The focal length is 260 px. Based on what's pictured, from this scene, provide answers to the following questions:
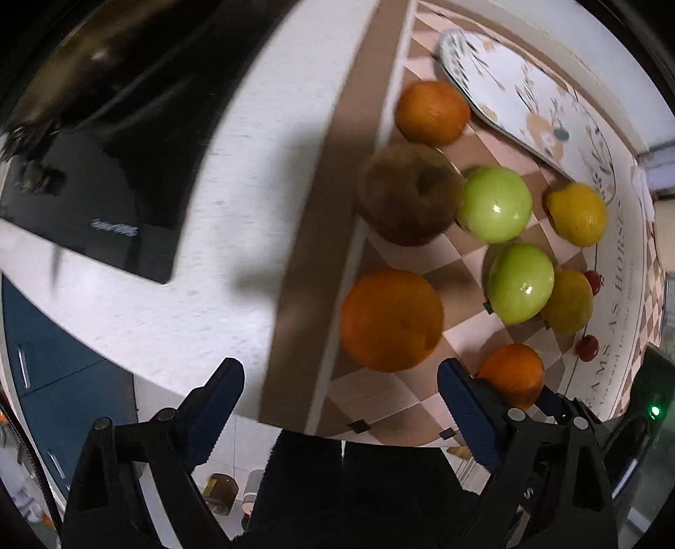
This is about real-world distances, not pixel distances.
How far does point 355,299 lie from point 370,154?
0.11 m

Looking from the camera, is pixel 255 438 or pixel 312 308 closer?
pixel 312 308

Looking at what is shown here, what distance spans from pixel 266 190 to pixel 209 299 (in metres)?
0.09

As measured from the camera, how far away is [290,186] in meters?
0.17

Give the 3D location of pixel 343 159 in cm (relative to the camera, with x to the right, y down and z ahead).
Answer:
(0.3, -9.4, 17.5)

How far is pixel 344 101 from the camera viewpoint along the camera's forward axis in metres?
0.17

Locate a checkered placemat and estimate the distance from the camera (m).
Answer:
(422, 254), 0.181 m

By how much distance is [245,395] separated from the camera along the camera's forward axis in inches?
7.07

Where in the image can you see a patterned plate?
(519, 93)

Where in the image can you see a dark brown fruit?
(409,194)

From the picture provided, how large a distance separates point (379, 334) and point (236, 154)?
0.17m

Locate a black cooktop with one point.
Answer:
[85, 169]

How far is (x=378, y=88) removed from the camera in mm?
173

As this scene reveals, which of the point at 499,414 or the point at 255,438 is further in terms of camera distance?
the point at 255,438

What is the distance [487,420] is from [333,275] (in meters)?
0.14

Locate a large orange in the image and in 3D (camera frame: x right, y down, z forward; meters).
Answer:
(391,320), at (0.029, 0.018, 0.139)

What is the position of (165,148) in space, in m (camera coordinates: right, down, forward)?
(-0.150, -0.120, 0.163)

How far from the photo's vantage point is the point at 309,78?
0.17m

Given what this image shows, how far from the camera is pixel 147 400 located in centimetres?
104.6

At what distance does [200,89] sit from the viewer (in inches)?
6.35

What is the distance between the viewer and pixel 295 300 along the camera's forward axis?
17.8 centimetres

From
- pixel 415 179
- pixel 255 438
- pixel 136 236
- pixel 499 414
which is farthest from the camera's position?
pixel 255 438
